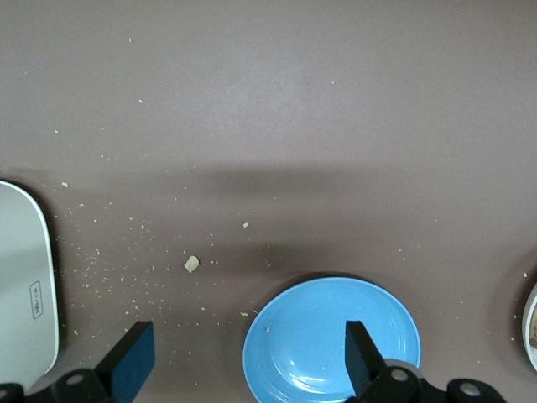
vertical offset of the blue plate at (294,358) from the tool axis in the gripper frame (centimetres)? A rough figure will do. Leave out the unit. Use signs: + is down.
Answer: +14
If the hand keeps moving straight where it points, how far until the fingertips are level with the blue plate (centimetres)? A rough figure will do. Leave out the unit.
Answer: 21
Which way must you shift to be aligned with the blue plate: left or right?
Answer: right
